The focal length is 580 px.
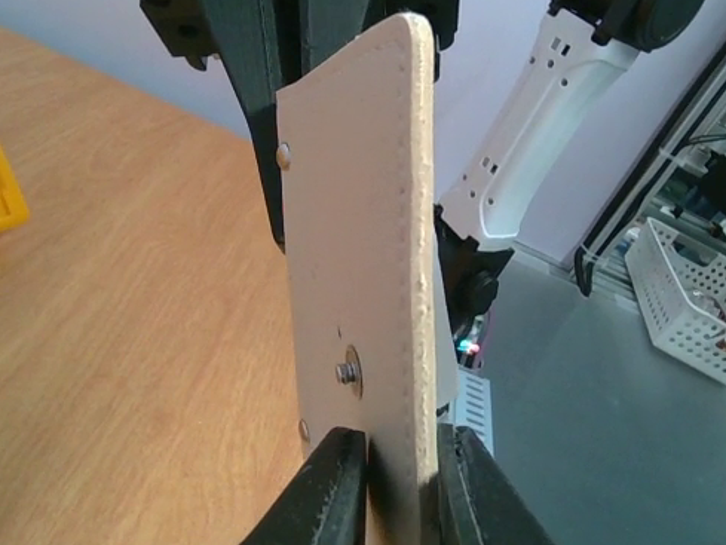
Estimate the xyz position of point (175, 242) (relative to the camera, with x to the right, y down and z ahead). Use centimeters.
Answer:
(-18.3, -2.9, 57.9)

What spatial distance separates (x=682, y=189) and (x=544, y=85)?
124.8 cm

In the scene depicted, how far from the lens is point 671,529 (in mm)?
538

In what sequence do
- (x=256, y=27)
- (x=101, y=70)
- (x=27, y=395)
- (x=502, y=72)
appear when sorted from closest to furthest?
(x=256, y=27), (x=27, y=395), (x=502, y=72), (x=101, y=70)

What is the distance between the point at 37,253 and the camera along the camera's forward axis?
1.640ft

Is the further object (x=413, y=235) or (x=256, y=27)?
(x=256, y=27)

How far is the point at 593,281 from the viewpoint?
885 mm

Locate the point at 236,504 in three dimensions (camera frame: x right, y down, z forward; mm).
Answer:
(-85, 156, 402)

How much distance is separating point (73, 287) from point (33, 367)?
0.284 ft

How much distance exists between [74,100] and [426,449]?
749 millimetres

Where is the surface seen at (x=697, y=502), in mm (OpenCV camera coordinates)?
(343, 236, 580)

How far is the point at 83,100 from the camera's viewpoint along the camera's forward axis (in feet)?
2.32

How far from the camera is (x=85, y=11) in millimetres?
766

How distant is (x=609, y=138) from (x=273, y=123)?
2.363 feet

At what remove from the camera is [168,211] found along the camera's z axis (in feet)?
2.00

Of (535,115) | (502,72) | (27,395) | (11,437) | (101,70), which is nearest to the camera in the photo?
(11,437)

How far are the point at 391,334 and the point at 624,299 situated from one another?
888 millimetres

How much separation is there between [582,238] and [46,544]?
2.470 feet

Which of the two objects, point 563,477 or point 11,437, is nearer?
point 11,437

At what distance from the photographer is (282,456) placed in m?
0.44

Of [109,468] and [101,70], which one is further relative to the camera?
[101,70]

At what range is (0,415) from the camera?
0.39 meters

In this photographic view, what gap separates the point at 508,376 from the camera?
0.62m
